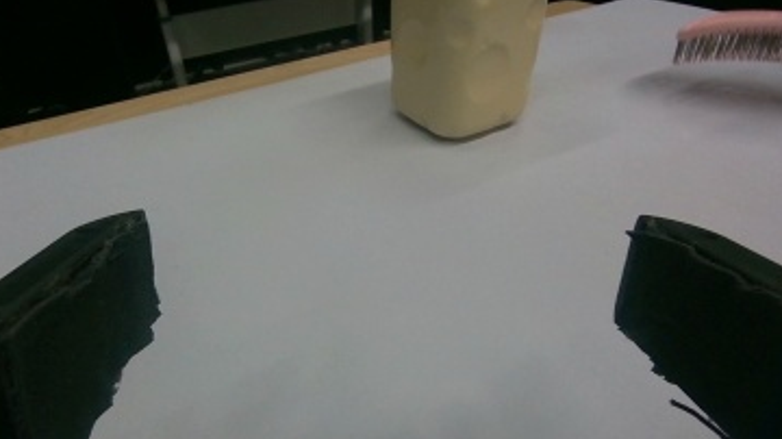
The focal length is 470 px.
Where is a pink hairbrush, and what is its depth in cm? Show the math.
Position in the image: (739, 33)
Endpoints: (737, 11), (737, 59)
Apparent size = 59 - 11 = 48 px
Actual size: about 3.5 cm
Depth = focal length * actual size / apparent size = 470 * 3.5 / 48 = 34.3 cm
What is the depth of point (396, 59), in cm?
34.4
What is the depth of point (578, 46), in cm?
48.8
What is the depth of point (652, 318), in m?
0.082
